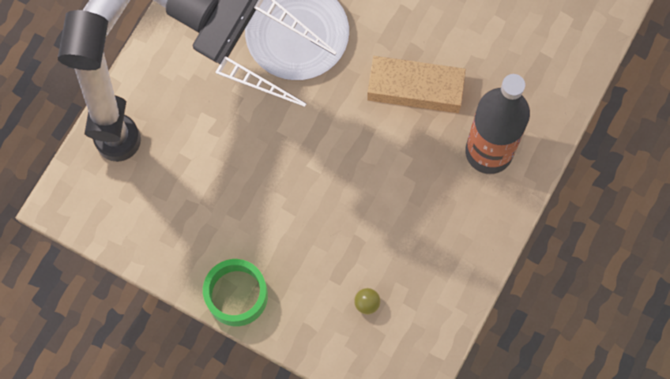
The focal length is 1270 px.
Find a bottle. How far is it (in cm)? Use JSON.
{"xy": [498, 126], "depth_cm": 178.6}
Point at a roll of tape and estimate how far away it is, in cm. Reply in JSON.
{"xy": [228, 268], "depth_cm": 191.8}
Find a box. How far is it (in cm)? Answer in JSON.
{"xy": [415, 84], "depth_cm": 198.0}
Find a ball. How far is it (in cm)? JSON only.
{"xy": [366, 301], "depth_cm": 188.9}
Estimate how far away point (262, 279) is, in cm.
189.1
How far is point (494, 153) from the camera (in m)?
1.876
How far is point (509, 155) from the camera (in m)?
1.900
